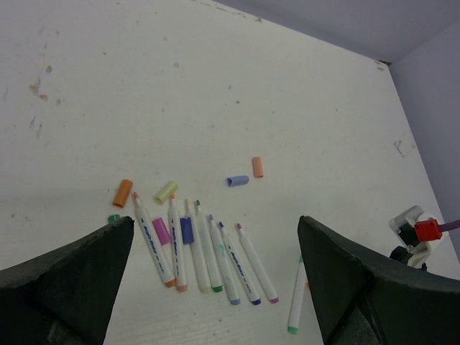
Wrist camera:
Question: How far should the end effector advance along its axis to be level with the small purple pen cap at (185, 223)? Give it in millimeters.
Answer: Roughly 98 mm.

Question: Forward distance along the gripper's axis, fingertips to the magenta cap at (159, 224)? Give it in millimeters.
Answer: About 91 mm.

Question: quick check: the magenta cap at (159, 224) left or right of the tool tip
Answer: Left!

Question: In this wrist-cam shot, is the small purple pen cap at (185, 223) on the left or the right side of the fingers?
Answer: For the small purple pen cap at (185, 223), it's left.

